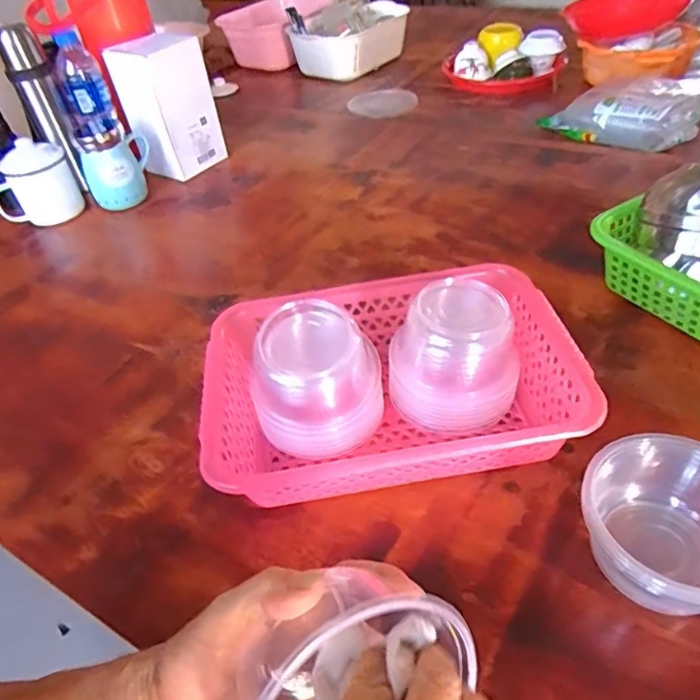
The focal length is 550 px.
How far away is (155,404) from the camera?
1.853 ft

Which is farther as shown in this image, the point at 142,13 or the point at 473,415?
the point at 142,13

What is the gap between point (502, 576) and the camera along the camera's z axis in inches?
15.77

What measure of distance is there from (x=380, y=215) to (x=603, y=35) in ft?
2.245

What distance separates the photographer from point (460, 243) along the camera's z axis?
27.95 inches

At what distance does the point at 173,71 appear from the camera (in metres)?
0.868

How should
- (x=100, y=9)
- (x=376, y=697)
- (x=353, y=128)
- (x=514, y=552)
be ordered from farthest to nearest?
(x=353, y=128), (x=100, y=9), (x=514, y=552), (x=376, y=697)

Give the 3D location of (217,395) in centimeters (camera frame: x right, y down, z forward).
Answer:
(-11.2, 3.9, 46.9)

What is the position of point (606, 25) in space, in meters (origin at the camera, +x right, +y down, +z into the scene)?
(0.502, -0.634, 1.079)

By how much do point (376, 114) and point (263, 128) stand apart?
0.240m

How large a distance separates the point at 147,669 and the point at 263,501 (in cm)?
17.7

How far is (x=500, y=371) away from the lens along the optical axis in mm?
482

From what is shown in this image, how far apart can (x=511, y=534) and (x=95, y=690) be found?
0.960 ft

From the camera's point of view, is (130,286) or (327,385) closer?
(327,385)

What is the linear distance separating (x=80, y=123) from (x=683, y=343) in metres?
0.905

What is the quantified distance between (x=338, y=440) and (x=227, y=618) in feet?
0.749

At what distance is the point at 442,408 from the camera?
1.604ft

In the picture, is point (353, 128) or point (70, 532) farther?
point (353, 128)

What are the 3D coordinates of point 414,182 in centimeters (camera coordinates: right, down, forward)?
(10.1, -26.2, 86.4)

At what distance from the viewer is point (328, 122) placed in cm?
114.5

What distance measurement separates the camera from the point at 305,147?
989 mm

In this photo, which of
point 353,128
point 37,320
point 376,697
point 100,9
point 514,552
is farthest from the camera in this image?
point 353,128

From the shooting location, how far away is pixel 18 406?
0.578 meters
